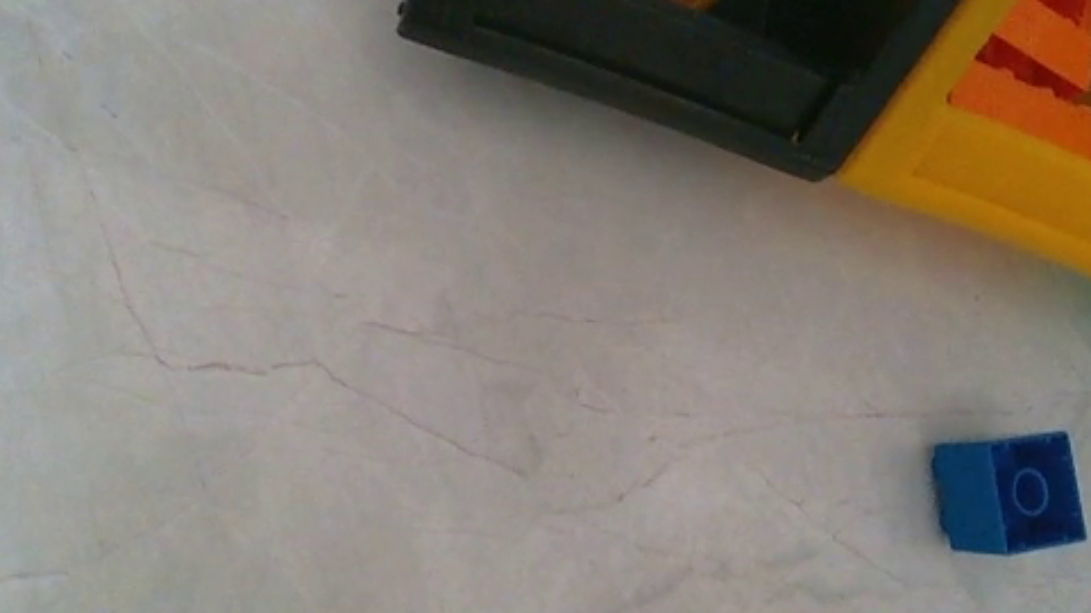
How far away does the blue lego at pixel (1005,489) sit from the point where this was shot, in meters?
~0.251 meters
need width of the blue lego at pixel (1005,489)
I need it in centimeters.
~3.8 centimeters
